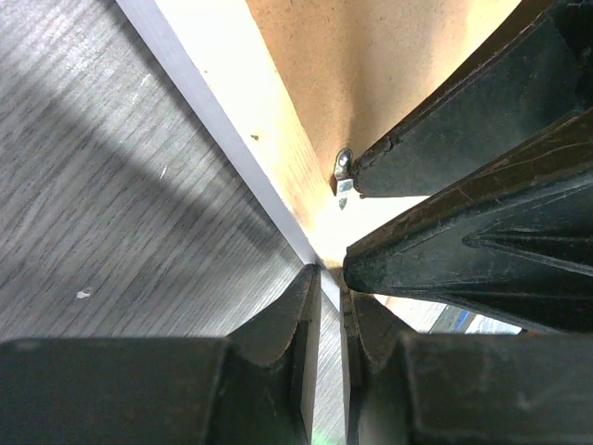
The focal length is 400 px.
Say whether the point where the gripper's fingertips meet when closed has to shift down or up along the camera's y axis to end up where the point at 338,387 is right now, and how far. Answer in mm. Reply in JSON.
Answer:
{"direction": "down", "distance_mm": 84}

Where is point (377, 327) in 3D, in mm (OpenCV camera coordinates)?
(18, 23, 85)

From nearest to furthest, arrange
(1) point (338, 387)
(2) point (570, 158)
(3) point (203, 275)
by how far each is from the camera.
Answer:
(2) point (570, 158)
(3) point (203, 275)
(1) point (338, 387)

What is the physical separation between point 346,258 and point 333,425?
0.679 feet

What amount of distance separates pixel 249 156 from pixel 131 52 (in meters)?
0.03

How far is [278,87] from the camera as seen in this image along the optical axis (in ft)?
0.30

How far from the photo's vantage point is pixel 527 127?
0.374 feet

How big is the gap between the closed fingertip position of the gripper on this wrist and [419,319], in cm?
14.4

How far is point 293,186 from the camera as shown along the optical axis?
4.27 inches

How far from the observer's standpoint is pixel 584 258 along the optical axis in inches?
3.19

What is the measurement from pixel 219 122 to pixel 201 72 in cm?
1.6

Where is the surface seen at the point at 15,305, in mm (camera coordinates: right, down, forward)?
(-63, 19, 95)

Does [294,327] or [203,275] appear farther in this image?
[203,275]

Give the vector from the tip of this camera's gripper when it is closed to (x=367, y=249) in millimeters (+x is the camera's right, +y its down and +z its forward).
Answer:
(7, -12, -47)

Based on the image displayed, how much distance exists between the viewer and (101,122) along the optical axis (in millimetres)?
89

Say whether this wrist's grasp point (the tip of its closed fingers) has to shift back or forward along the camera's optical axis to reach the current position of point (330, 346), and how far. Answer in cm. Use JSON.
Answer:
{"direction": "forward", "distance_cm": 6.4}

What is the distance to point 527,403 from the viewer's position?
2.9 centimetres

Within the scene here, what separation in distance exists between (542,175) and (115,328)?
0.11 m

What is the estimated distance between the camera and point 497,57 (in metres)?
0.10

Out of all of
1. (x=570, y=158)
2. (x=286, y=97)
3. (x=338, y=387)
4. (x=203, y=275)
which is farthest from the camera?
(x=338, y=387)

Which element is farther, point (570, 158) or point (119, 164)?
point (119, 164)

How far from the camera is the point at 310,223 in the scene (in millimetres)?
121

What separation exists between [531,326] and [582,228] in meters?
0.03

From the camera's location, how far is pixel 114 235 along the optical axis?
0.10 meters

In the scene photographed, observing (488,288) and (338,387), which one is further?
(338,387)

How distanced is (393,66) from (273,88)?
58 millimetres

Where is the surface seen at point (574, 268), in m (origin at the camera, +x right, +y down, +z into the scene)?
(0.061, 0.010, 0.081)
